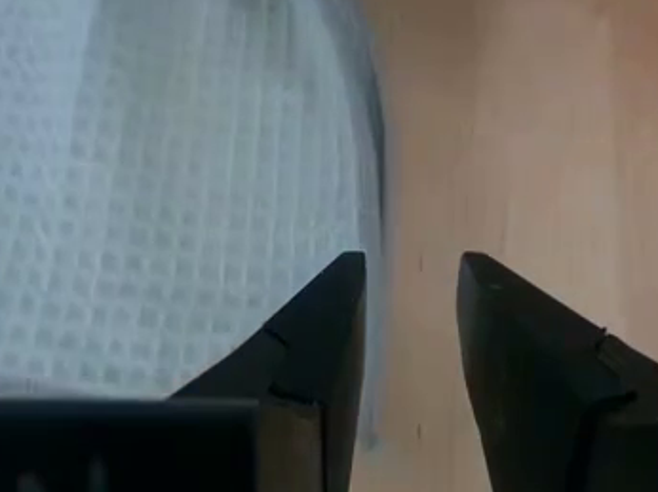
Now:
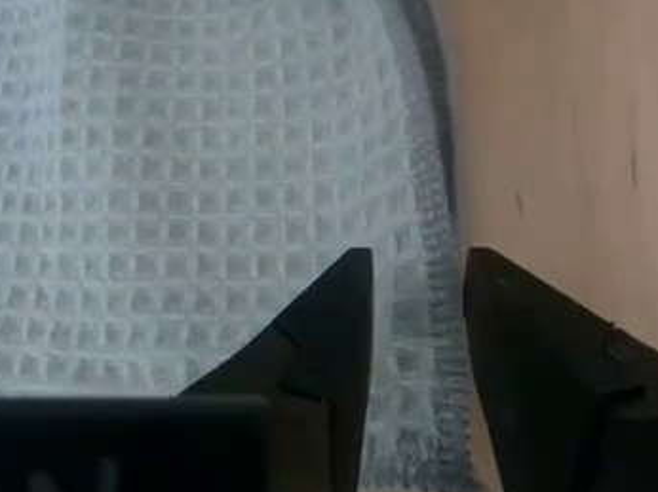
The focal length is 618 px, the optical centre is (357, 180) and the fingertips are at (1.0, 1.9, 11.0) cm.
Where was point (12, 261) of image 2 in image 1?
[10, 245]
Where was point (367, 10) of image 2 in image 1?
[333, 100]
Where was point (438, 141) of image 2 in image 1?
[378, 198]
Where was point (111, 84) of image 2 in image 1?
[118, 111]
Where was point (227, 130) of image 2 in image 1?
[209, 164]
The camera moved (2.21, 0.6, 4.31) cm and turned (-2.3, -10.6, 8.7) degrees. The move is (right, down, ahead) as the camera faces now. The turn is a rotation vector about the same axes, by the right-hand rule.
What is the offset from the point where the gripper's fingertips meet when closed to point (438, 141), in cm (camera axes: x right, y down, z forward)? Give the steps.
Match in image 1: (378, 198)
Lens distortion: small
With the camera's turn undone = (378, 198) rotated by (2.3, 10.6, -8.7) degrees = (495, 161)
Shift in x = 495 − 438 = 57 px
Pixels from centre = 495 − 357 = 138 px
Depth = (focal length × move right − pixels from centre × move ahead) / shift = (618 × 2.21 − 138 × 4.31) / 57 = (1365.78 − 594.78) / 57 = 771 / 57 = 13.5 cm
Right of the camera = (x − centre x) × depth / focal length = (438 − 357) × 13.5 / 618 = 1.8 cm
Down from the camera = (y − centre y) × depth / focal length = (141 − 180) × 13.5 / 618 = -0.9 cm
From the fingertips = (right, down, depth) − fingertips = (1.8, -0.9, 13.5) − (1.0, 1.9, 11.0) = (0.8, -2.8, 2.5) cm
If I closed now, would that point be between the fingertips? no
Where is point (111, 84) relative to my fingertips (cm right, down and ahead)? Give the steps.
Match in image 1: (118, 111)
Lens distortion: small
With the camera's turn undone = (118, 111) rotated by (2.3, 10.6, -8.7) degrees = (232, 117)
Shift in x = 232 − 111 = 121 px
Pixels from centre = 232 − 357 = -125 px
Depth = (focal length × move right − pixels from centre × move ahead) / shift = (618 × 2.21 − (-125) × 4.31) / 121 = (1365.78 − (-538.75)) / 121 = 1904.53 / 121 = 15.7 cm
Right of the camera = (x − centre x) × depth / focal length = (111 − 357) × 15.7 / 618 = -6.2 cm
Down from the camera = (y − centre y) × depth / focal length = (84 − 180) × 15.7 / 618 = -2.4 cm
From the fingertips = (right, down, depth) − fingertips = (-6.2, -2.4, 15.7) − (1.0, 1.9, 11.0) = (-7.2, -4.3, 4.7) cm
If I closed now, would that point be between the fingertips? no
